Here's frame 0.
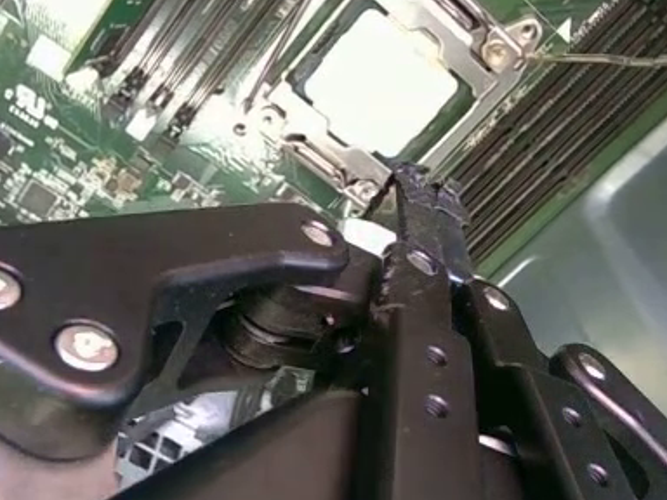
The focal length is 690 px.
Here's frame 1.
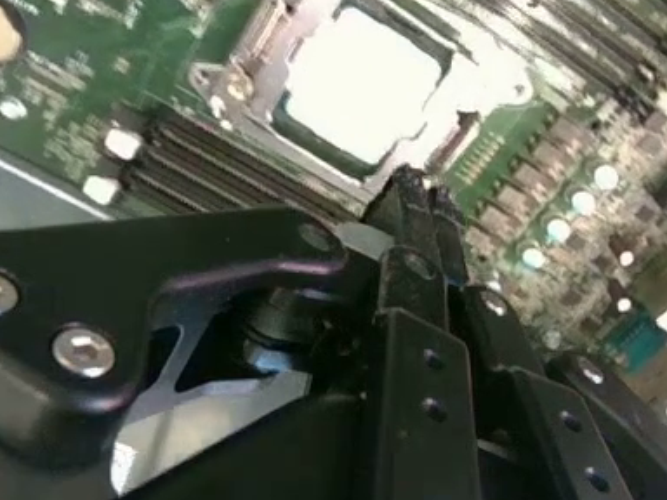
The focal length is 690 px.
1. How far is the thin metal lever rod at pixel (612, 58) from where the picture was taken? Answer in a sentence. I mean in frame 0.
The estimated depth of the thin metal lever rod at pixel (612, 58) from the camera is 23.6 cm.
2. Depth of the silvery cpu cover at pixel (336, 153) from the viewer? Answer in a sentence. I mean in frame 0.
From the look of it, the silvery cpu cover at pixel (336, 153) is 25.5 cm from the camera.
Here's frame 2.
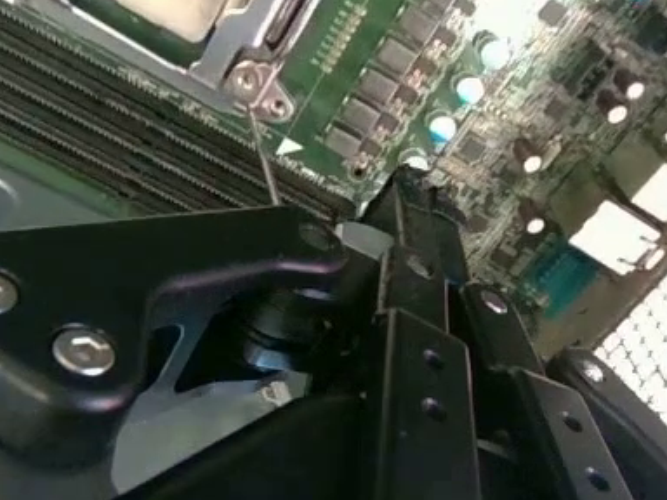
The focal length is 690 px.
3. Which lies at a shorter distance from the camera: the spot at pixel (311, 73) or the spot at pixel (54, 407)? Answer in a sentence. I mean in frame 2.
Comparing the spot at pixel (311, 73) with the spot at pixel (54, 407), the nearer to the camera is the spot at pixel (54, 407).
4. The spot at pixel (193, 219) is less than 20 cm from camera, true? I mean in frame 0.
Yes
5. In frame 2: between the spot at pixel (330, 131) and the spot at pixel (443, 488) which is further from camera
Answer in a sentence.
Of the pair the spot at pixel (330, 131) and the spot at pixel (443, 488), the one farther out is the spot at pixel (330, 131).
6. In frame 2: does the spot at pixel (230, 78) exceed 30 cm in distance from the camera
No
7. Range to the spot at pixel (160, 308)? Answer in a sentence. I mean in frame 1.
The distance between the lens and the spot at pixel (160, 308) is 8.5 cm.
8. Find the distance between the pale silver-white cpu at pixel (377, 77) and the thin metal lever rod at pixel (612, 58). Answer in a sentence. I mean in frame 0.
The 3D distance between the pale silver-white cpu at pixel (377, 77) and the thin metal lever rod at pixel (612, 58) comes to 8.2 cm.
